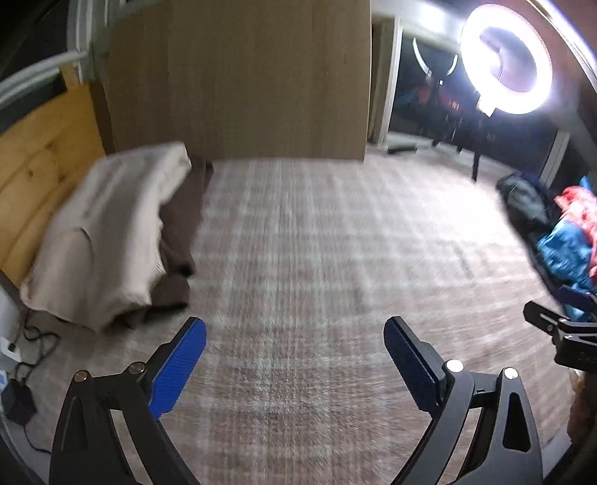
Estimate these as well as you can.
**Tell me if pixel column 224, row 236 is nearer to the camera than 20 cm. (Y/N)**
N.

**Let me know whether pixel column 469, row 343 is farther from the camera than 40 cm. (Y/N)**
N.

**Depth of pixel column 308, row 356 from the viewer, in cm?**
~18.1 cm.

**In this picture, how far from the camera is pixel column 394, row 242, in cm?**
~27.4 cm.

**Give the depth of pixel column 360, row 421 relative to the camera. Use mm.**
~141 mm.

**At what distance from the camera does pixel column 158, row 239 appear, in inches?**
~8.0 in.

